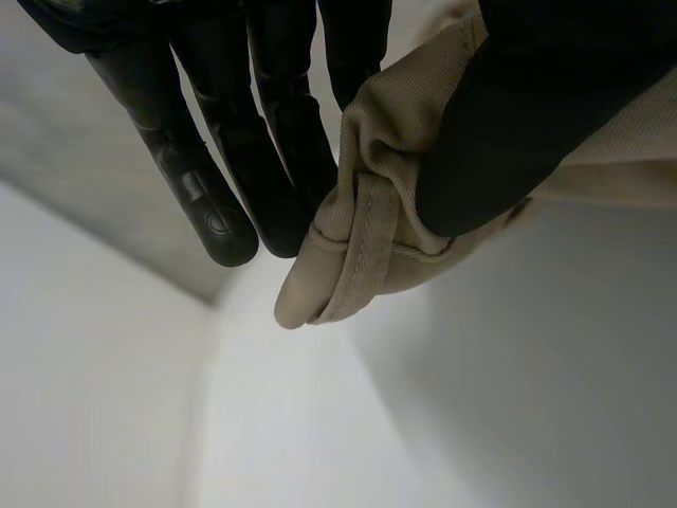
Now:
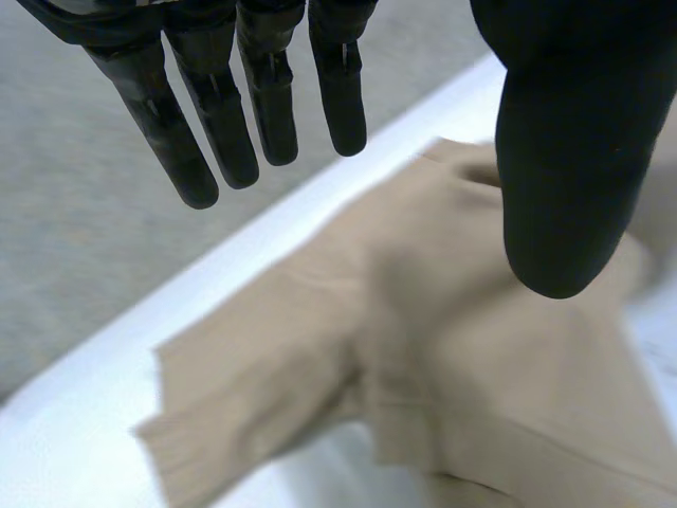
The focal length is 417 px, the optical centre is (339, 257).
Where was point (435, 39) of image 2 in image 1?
out of view
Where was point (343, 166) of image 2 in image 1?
out of view
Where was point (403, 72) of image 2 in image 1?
out of view
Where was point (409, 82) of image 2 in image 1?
out of view
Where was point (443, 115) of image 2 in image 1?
out of view
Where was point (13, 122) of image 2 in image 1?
out of view
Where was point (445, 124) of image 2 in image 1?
out of view
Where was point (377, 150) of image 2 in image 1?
out of view
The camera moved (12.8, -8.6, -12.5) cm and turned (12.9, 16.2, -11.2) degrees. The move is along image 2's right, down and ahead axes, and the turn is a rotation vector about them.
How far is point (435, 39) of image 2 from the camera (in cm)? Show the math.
In image 1: out of view, so can't triangulate
Depth ≈ 88.1 cm
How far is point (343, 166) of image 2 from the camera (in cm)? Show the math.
In image 1: out of view, so can't triangulate
Depth ≈ 79.5 cm
